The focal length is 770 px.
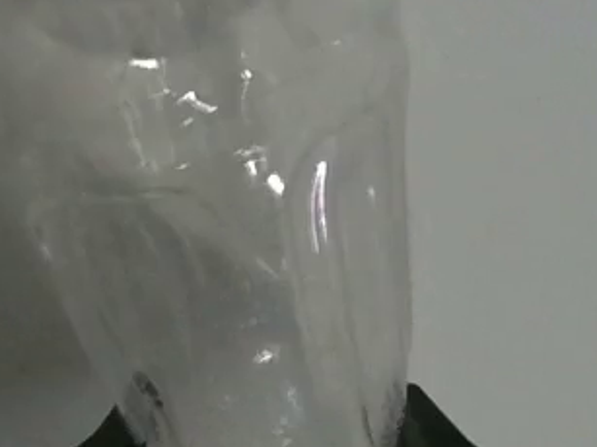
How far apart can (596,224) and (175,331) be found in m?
0.166

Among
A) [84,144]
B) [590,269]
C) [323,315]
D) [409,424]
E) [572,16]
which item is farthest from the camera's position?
[590,269]

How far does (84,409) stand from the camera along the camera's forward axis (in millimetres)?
161

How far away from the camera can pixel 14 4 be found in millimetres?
134

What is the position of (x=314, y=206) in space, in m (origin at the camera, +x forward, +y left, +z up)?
(0.173, -0.003, 0.003)

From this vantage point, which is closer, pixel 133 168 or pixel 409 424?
pixel 409 424

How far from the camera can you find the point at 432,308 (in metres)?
0.218

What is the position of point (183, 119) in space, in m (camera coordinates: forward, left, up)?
(0.152, 0.023, 0.020)

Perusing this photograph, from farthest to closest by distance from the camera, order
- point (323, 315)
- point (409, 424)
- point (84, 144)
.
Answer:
point (323, 315) → point (84, 144) → point (409, 424)

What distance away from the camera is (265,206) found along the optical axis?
0.163m

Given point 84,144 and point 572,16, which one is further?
point 572,16

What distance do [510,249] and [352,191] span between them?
0.076 metres

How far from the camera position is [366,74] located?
0.179 metres

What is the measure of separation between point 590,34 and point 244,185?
133 millimetres

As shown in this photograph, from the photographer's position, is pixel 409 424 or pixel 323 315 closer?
pixel 409 424

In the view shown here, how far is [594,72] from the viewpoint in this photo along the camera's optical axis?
240 mm

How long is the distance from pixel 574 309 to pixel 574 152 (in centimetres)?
5.8

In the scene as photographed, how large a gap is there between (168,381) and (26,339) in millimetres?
29

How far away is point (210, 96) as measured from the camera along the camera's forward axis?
154 millimetres

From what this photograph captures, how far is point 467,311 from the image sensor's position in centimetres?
23.0

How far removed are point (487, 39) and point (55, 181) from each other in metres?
0.123

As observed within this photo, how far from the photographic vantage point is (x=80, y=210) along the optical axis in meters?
0.147

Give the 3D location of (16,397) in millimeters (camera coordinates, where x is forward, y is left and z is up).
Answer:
(151, 57, -35)
